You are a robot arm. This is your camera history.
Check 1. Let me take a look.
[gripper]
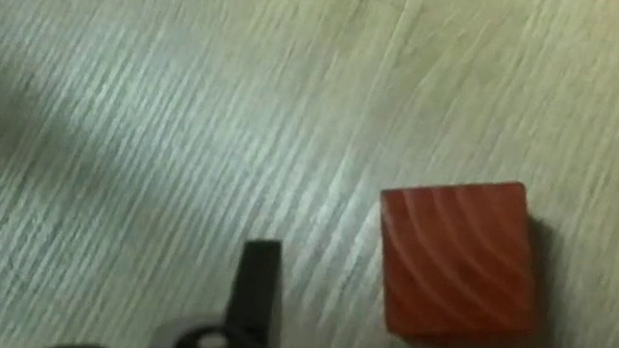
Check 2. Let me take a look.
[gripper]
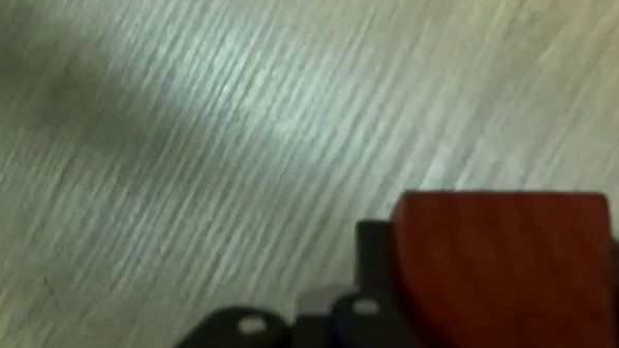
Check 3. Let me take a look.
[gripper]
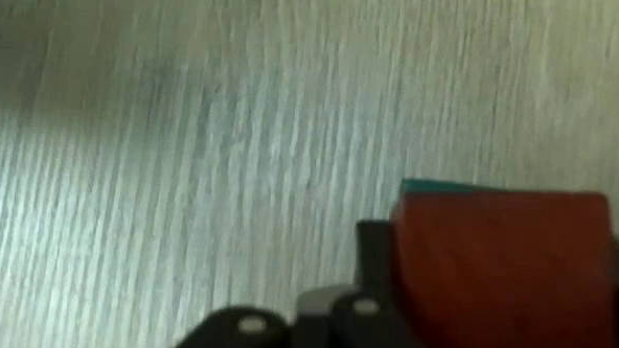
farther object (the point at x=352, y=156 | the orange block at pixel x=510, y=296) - the point at x=352, y=156
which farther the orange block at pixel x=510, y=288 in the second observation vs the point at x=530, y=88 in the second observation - the point at x=530, y=88 in the second observation
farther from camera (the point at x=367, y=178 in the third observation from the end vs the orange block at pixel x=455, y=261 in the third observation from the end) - the point at x=367, y=178 in the third observation from the end
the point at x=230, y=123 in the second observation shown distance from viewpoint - 22.1 cm
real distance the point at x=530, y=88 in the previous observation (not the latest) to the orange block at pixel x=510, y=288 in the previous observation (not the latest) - 7.0 cm
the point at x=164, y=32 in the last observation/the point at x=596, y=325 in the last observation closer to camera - the point at x=596, y=325 in the last observation
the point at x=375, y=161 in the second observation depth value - 20.4 cm
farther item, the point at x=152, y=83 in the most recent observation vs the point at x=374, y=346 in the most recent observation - the point at x=152, y=83 in the most recent observation
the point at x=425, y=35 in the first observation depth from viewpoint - 26.2 cm
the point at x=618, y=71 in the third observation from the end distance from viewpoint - 24.8 cm
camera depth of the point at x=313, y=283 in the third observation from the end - 24.9 cm
